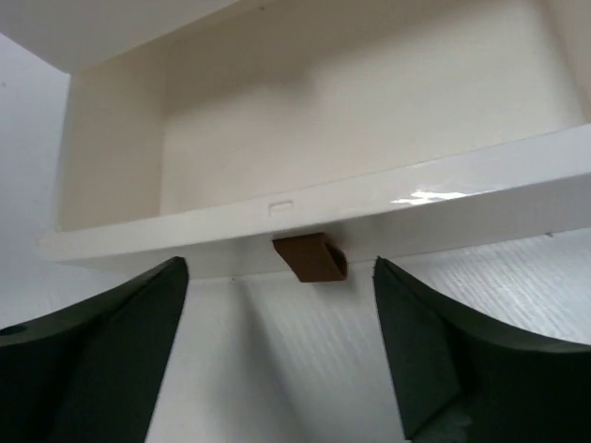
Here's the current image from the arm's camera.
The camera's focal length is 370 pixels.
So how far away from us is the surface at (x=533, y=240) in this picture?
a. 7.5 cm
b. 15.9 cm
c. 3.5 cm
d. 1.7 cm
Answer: b
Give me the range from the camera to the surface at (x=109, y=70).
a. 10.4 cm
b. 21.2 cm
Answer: b
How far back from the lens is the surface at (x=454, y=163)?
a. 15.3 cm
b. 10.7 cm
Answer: b
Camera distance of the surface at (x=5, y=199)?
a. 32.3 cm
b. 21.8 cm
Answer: a
